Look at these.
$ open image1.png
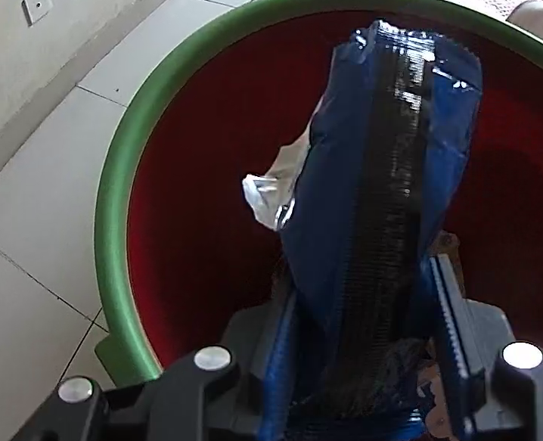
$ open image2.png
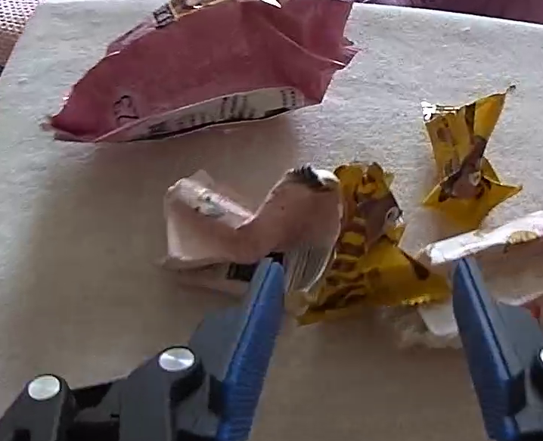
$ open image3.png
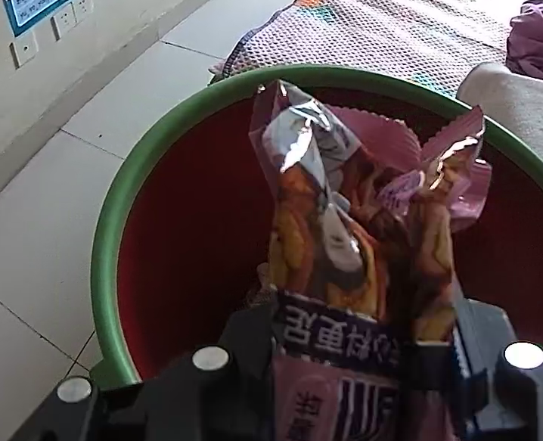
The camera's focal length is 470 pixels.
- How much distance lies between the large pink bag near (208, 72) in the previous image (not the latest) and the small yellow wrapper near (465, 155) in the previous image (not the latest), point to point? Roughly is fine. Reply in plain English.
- The distance is about 11 centimetres.
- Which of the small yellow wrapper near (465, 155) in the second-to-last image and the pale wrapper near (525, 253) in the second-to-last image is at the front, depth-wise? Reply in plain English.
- The pale wrapper, I think.
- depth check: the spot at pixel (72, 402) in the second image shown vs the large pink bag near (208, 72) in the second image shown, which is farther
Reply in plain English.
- The large pink bag near (208, 72) in the second image shown is the more distant one.
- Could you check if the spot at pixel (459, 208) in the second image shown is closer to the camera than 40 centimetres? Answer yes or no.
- yes
